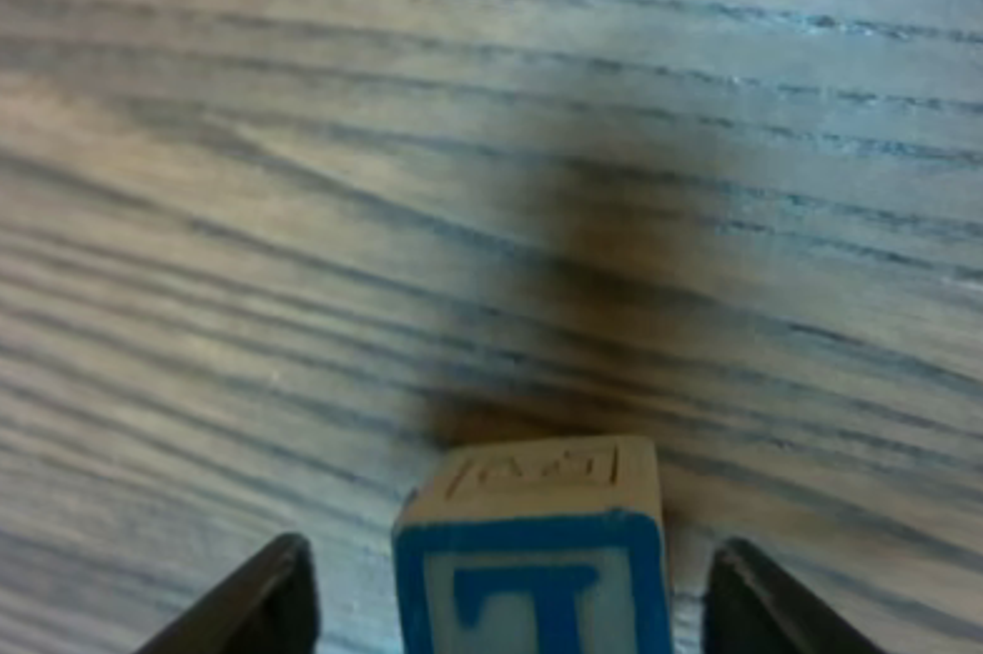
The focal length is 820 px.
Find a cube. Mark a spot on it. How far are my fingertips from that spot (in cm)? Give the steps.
Where the fingertips would meet: at (504, 581), depth ≈ 9.5 cm
Cube: at (527, 537), depth ≈ 8.6 cm
Ahead = object depth - fingertip depth = 8.6 - 9.5 = -0.9 cm
Right of the fingertips ≈ 0.2 cm
Down from the fingertips ≈ -0.8 cm
Total distance = sqrt(ahead^2 + right^2 + down^2) = sqrt((-0.9)^2 + 0.2^2 + (-0.8)^2) = 1.2 cm
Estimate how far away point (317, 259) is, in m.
0.121
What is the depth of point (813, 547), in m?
0.113
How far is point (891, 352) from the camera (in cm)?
11.0
